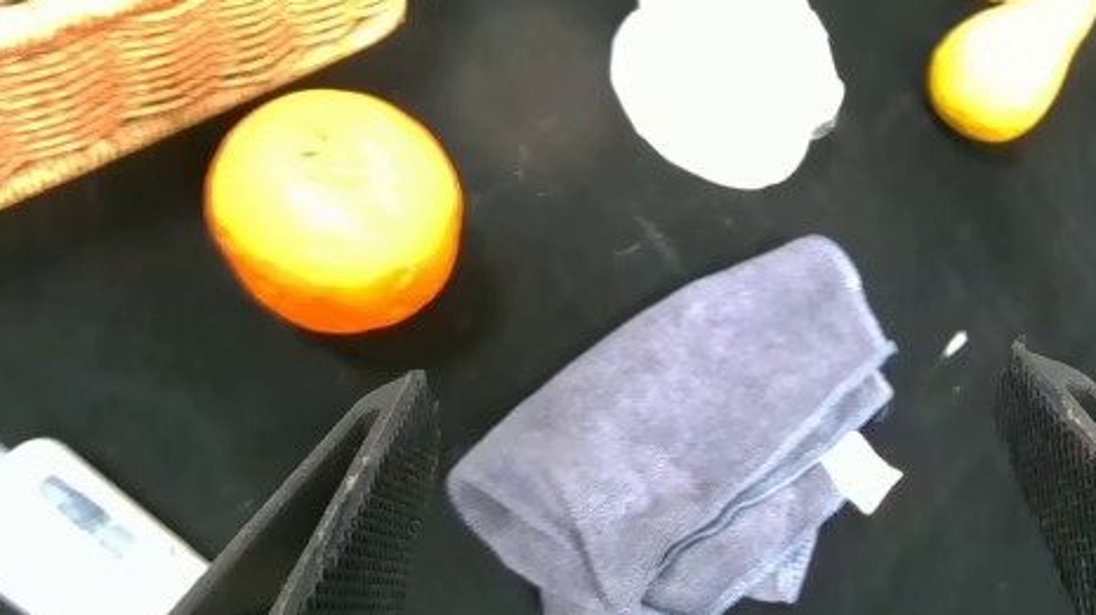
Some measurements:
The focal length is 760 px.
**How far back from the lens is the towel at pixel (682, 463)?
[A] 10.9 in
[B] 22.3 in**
A

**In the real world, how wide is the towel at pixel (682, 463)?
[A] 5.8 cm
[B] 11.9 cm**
B

